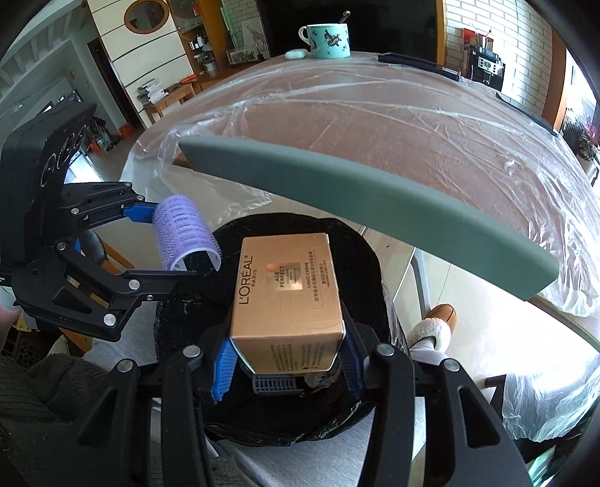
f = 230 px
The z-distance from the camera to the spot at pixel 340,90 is 219 mm.
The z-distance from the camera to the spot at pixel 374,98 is 197 mm.
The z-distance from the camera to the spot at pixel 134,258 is 1269 mm.
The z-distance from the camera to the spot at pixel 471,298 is 757 mm.
